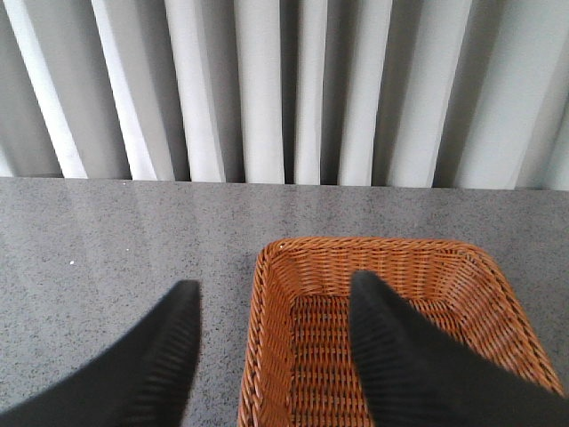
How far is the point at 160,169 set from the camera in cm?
69.2

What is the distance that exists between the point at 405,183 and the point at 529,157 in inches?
7.02

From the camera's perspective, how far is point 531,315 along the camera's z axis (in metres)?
0.48

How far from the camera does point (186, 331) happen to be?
100 millimetres

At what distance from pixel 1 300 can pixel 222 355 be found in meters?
0.27

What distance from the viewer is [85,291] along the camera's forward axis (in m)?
0.51

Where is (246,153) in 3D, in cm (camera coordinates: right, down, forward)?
(-6.1, -6.4, 68.8)

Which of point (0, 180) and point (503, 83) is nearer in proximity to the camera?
point (503, 83)

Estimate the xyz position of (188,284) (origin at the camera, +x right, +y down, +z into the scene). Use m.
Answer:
(-0.024, 0.023, 0.109)

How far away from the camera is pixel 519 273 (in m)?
0.53

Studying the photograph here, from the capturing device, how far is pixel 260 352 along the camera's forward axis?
0.37 m

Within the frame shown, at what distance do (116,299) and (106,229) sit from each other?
0.14 m

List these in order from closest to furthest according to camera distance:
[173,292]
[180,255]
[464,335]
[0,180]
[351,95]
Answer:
[173,292]
[464,335]
[180,255]
[351,95]
[0,180]

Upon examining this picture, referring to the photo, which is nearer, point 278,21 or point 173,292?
point 173,292

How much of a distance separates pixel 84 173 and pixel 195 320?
66.2cm

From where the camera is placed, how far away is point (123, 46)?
1.881 ft

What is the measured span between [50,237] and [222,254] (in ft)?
0.78

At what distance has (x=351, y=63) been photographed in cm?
59.0

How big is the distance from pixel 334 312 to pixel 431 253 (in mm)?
123

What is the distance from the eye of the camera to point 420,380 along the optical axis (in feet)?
0.25

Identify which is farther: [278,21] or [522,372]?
[278,21]

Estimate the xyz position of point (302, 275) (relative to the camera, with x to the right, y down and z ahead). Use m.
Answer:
(0.020, 0.091, 0.487)

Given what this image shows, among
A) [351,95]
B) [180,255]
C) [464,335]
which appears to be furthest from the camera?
[351,95]
